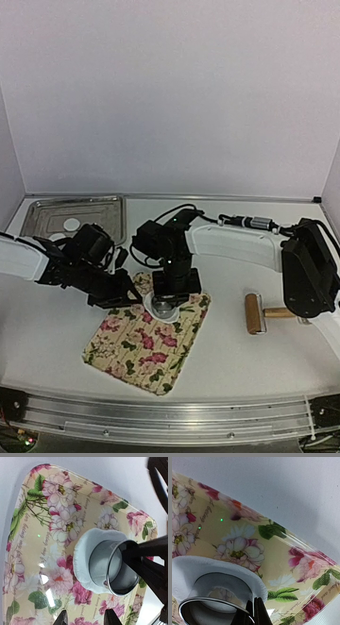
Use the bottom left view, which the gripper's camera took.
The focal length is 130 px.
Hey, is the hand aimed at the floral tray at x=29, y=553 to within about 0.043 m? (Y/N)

N

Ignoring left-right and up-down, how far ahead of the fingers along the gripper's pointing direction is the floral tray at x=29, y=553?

3.5 cm.

